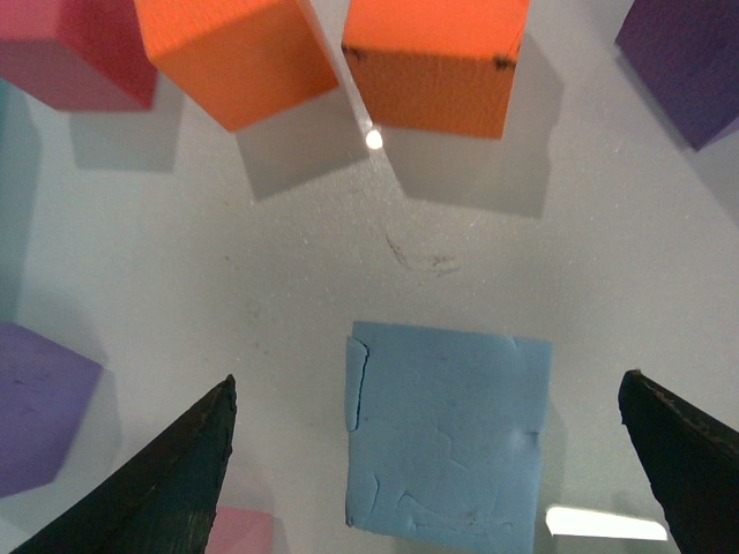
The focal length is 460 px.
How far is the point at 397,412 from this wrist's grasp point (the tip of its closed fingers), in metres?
0.040

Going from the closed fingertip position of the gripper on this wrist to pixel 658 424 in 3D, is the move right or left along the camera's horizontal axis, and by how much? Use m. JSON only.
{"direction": "right", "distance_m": 0.047}

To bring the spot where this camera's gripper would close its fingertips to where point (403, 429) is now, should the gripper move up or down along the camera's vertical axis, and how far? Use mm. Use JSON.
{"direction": "down", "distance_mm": 21}

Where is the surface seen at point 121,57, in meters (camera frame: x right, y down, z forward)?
(-0.121, -0.110, 0.222)

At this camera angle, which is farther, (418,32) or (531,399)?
(418,32)

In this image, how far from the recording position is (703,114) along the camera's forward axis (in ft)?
0.575

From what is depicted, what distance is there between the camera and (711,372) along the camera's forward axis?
0.180 m

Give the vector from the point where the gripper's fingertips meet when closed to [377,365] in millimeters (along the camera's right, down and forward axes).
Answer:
(-6, 3, 40)

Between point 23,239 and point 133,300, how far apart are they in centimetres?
8.1

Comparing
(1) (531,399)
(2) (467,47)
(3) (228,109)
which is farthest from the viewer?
(3) (228,109)

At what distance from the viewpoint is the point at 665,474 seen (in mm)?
85

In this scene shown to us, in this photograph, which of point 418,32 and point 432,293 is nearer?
point 418,32

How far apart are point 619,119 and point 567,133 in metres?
0.022

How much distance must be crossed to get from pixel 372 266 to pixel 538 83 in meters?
0.112

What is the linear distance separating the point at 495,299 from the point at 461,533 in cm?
9.9

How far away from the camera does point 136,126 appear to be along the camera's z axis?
0.248 m

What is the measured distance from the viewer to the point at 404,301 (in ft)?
0.677

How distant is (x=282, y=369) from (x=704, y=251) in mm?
188

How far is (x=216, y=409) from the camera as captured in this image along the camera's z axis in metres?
0.089

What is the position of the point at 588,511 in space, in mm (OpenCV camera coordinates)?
(87, 91, 181)

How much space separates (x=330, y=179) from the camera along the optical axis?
8.71 inches

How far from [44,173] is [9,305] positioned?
76 mm

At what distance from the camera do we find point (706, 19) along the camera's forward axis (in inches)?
5.92

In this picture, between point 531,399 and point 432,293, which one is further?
point 432,293

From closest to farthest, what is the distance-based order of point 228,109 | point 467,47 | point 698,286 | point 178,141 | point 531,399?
point 531,399 < point 467,47 < point 698,286 < point 228,109 < point 178,141

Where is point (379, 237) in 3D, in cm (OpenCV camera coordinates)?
(0.4, -2.1, 21.3)

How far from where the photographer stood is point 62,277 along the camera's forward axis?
0.245 meters
